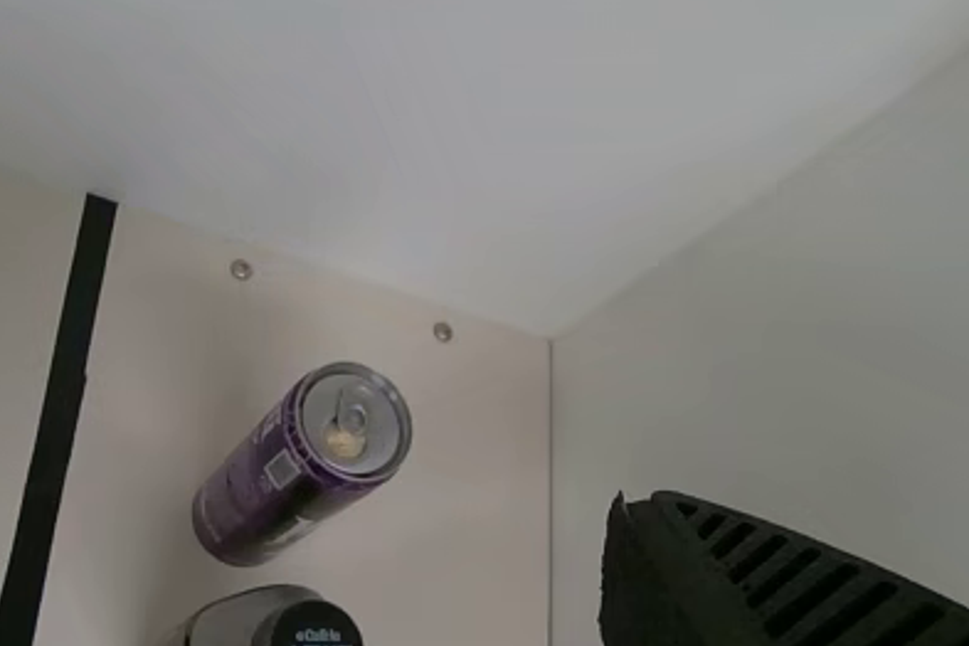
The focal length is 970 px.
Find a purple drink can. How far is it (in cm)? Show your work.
Position in the image: (329, 445)
Edges: (256, 424), (341, 509)
Size in the image = √((341 - 256)² + (509 - 424)²) = 120 px
Real size ≈ 5.4 cm
Distance from the camera = focal length · real size / size in the image = 970 · 5.4 / 120 = 43.6 cm
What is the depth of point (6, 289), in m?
0.524
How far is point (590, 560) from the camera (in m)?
0.579
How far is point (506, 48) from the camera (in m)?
0.447
